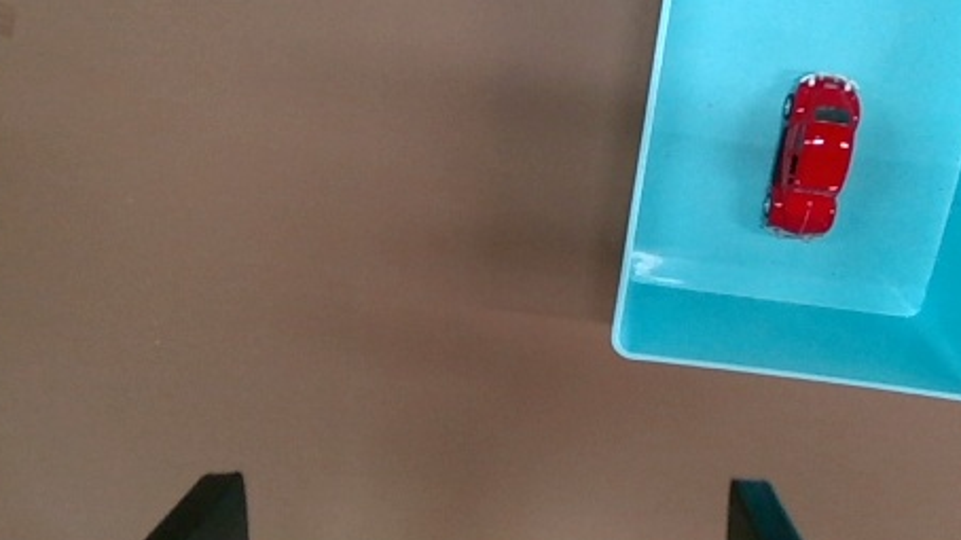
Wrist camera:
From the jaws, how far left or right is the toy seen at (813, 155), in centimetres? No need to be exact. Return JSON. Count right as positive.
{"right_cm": 18}
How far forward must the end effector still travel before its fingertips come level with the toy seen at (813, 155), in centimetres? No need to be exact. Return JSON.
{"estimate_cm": 37}
